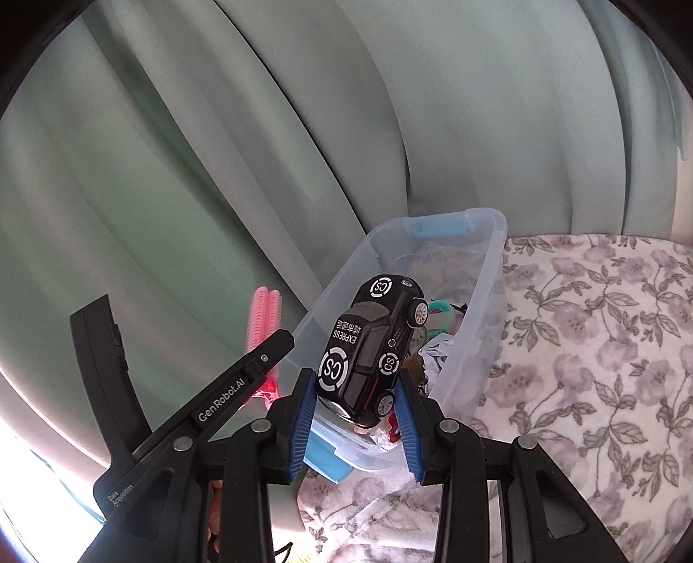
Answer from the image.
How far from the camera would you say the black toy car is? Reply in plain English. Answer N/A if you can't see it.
Approximately 108 millimeters.

